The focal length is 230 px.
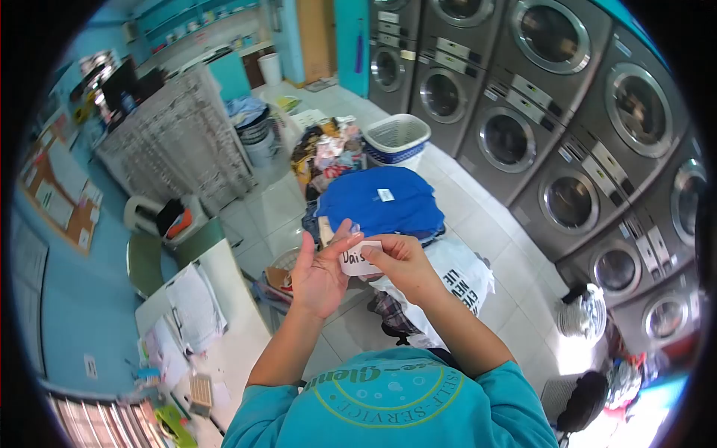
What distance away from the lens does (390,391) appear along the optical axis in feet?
0.807

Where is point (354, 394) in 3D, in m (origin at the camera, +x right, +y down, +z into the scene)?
(-0.010, 0.194, 0.244)

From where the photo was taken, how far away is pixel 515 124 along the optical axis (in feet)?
4.223

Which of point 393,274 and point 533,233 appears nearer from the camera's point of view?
point 393,274

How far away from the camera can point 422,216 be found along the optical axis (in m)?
1.105

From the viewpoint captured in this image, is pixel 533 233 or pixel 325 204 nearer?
pixel 325 204

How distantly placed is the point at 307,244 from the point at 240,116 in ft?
6.282

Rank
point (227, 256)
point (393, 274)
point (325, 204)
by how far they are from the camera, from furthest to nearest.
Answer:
point (325, 204) → point (227, 256) → point (393, 274)

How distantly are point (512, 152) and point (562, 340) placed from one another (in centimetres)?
162.8

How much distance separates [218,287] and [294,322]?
627 mm

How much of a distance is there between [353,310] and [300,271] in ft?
4.069

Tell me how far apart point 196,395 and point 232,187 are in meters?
1.665

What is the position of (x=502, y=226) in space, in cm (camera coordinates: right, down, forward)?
(120.3, -13.1, 170.3)

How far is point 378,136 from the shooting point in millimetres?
1548

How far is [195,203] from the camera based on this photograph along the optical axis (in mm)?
1350

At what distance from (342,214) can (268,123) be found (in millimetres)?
1435

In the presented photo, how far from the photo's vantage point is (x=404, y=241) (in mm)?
302

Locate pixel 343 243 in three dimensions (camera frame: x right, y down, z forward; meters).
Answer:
(-0.026, 0.003, 0.313)

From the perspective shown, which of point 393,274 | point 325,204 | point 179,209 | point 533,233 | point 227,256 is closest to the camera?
point 393,274

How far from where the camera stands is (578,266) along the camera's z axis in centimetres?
126.2

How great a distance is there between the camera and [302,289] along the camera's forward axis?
300 millimetres

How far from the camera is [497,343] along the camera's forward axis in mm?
293
